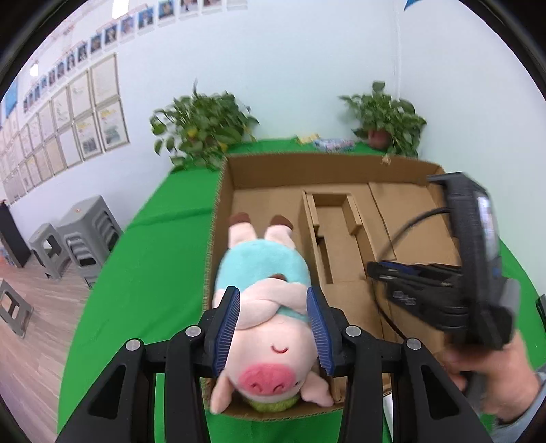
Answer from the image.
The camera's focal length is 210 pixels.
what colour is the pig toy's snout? its snout is pink.
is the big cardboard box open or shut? it's open
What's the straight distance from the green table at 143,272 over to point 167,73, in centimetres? 111.7cm
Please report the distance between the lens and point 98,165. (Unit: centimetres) 106.5cm
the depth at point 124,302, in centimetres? 25.2cm
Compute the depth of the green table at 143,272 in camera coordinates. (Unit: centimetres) 30.1cm
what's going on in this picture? a black gripper points at an open cardboard box holding a pig plush toy on a green-covered table, with a hand holding a black camera-like device on the right and plants and framed papers in the background.
